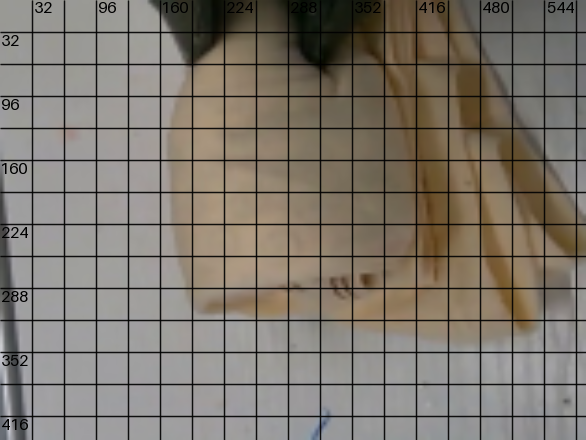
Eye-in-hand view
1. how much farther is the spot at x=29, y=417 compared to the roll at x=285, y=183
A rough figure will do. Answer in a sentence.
The spot at x=29, y=417 sits 13 centimeters further back.
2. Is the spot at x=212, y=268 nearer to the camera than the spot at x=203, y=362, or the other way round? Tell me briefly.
The spot at x=212, y=268, I think.
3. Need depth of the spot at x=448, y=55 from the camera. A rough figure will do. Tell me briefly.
About 14 centimeters.
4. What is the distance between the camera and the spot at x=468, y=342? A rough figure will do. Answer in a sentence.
The camera is 15 centimeters from the spot at x=468, y=342.
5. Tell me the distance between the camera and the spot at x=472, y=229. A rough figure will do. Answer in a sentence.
It's about 13 centimeters away.
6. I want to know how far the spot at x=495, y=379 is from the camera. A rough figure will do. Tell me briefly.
About 15 centimeters from the camera.
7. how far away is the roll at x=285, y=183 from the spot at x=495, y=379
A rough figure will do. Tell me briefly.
Estimated: 6 centimeters.
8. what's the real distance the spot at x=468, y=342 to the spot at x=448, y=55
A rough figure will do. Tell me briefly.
Just about 6 centimeters.
